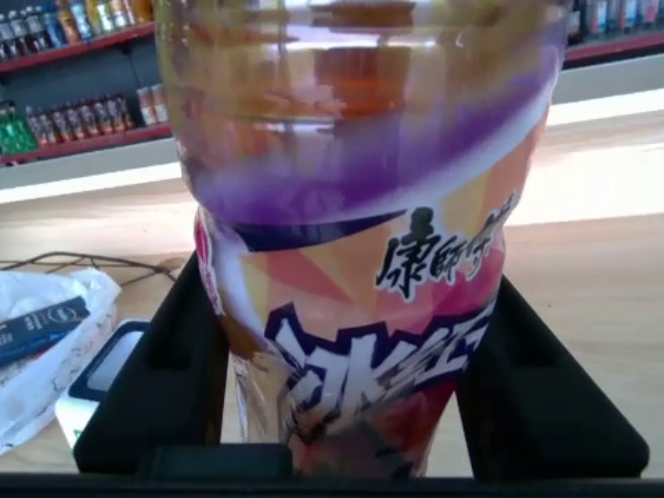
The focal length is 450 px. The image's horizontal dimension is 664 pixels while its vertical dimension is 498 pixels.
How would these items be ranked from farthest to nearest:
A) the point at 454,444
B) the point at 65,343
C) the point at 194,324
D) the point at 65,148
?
the point at 65,148, the point at 65,343, the point at 454,444, the point at 194,324

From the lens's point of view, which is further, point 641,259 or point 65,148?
point 65,148

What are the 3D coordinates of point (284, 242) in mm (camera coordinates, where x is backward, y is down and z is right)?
(-69, -1, -7)

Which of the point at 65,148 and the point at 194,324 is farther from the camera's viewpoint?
the point at 65,148

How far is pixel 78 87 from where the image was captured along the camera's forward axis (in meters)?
2.08

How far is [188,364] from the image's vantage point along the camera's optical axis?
0.270ft

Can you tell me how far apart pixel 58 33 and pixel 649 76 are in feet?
7.16

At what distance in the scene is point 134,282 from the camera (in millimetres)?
666

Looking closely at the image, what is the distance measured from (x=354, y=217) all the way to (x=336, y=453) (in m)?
0.05

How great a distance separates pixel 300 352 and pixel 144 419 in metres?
0.03

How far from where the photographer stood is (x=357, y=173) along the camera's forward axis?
62 millimetres

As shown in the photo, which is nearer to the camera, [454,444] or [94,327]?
[454,444]

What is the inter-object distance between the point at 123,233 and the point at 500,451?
0.76 m

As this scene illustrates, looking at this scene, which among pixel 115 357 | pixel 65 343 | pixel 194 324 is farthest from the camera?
pixel 65 343

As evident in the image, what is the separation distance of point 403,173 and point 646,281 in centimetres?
49.2

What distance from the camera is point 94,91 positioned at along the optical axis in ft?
6.88

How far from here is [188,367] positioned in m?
0.08

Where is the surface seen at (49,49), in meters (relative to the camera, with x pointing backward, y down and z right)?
(-1.886, -0.864, -1.220)

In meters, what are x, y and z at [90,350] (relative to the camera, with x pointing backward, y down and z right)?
(-0.486, 0.112, -0.266)

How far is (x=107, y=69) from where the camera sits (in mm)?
2064

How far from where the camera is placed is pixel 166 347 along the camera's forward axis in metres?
0.09

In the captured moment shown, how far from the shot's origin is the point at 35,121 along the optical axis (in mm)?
1977

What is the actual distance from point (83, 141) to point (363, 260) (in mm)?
2271
